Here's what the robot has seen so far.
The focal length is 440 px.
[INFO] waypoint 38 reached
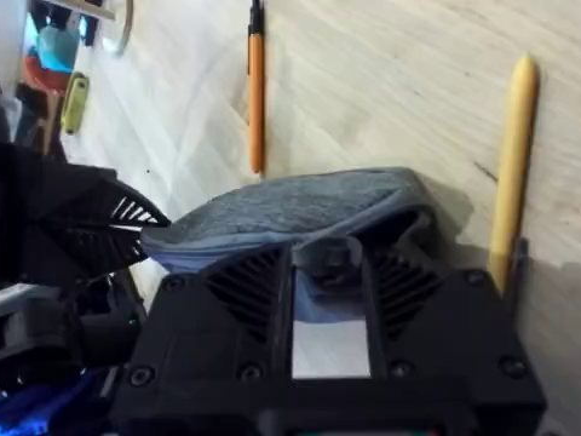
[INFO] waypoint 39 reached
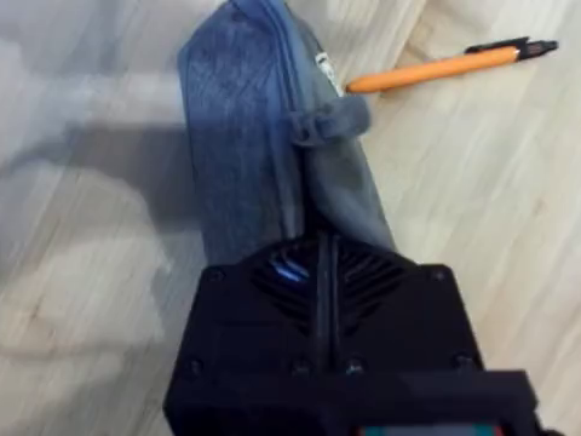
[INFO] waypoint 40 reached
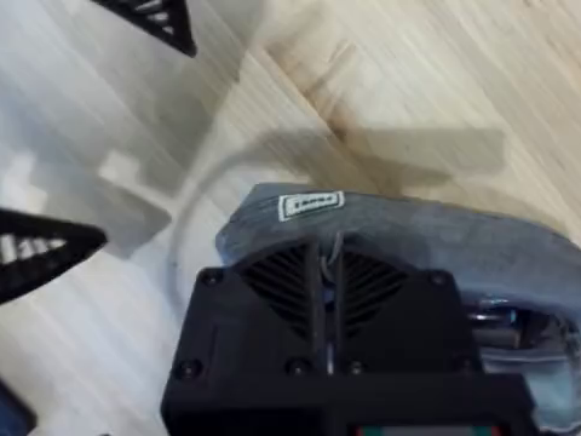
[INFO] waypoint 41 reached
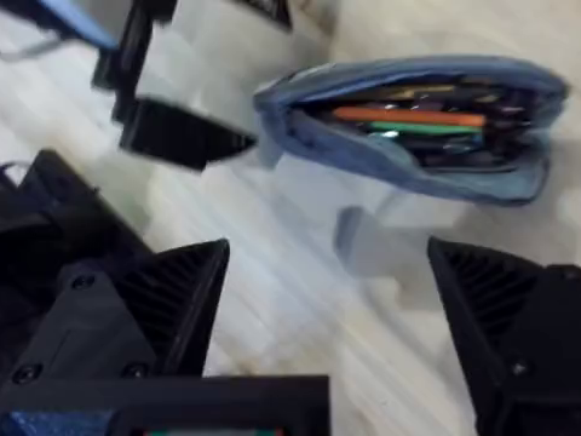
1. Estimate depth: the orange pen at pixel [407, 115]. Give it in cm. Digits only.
32.7
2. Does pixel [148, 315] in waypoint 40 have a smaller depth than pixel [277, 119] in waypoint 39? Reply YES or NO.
NO
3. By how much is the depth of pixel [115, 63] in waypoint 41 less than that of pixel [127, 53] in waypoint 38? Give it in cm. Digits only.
35.3
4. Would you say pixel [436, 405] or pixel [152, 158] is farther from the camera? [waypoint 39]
pixel [152, 158]
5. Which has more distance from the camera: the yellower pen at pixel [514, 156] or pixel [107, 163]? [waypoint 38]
pixel [107, 163]
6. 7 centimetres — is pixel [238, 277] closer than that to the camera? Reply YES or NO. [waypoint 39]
NO
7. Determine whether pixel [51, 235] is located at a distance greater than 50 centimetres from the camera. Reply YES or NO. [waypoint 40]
NO
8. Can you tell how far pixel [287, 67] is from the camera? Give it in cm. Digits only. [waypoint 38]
34.4
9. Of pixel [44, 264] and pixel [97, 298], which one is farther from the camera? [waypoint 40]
pixel [97, 298]
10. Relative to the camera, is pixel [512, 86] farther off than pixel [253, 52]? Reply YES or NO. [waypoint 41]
NO
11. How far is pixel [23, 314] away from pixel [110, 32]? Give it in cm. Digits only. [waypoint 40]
19.9
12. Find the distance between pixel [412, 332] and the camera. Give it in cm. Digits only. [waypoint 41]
39.7
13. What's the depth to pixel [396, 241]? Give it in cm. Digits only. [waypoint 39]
28.8
